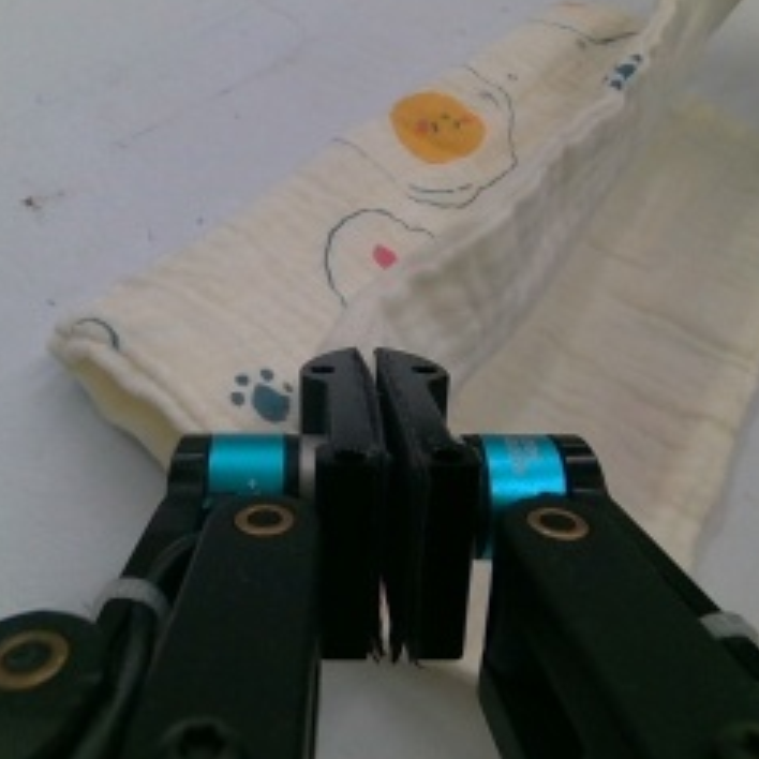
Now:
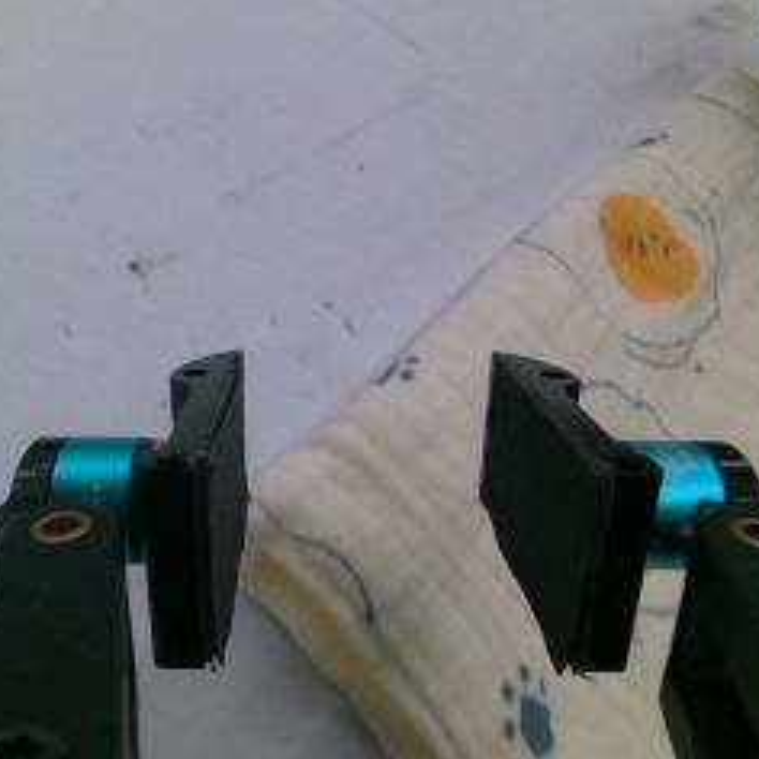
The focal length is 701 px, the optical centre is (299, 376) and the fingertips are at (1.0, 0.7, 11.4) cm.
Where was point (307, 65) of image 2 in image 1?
[191, 40]
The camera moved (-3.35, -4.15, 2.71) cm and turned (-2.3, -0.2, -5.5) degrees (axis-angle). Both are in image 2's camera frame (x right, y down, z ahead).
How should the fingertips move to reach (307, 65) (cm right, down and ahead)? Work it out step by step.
Match in image 1: (191, 40)
Lens distortion: small
Corrected for the turn = (191, 40) rotated by (2.3, 0.2, 5.5) degrees = (226, -4)
Disparity in x = 226 - 307 = -81 px
Pixels from centre = 226 - 299 = -73 px
Depth = (focal length * move right - pixels from centre * move ahead) / disparity = (701 * (-3.35) - (-73) * 2.71) / (-81) = (-2348.35 - (-197.83)) / (-81) = -2150.52 / (-81) = 26.5 cm
Right of the camera = (x - centre x) * depth / focal length = (307 - 299) * 26.5 / 701 = 0.3 cm
Down from the camera = (y - centre y) * depth / focal length = (65 - 376) * 26.5 / 701 = -11.8 cm
From the fingertips = (right, down, depth) - fingertips = (0.3, -11.8, 26.5) - (1.0, 0.7, 11.4) = (-0.7, -12.5, 15.1) cm
Between the fingers? no
